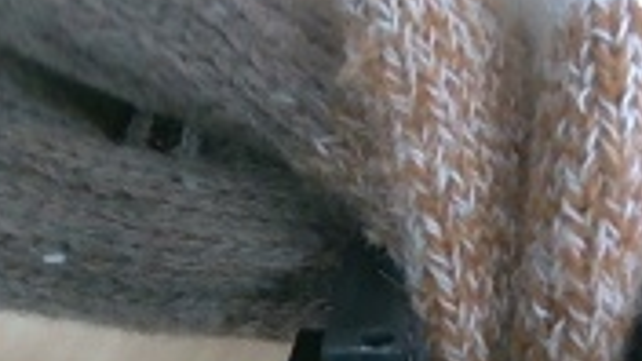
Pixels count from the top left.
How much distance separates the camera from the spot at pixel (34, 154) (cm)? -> 10.9 cm
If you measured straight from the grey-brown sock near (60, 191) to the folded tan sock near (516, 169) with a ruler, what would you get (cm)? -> 6.0 cm
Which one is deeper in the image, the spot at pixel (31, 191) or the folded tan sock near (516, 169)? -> the spot at pixel (31, 191)
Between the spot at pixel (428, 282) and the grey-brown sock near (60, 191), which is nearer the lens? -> the spot at pixel (428, 282)
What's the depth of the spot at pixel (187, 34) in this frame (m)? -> 0.101 m
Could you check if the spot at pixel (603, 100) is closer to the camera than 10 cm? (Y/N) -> Y
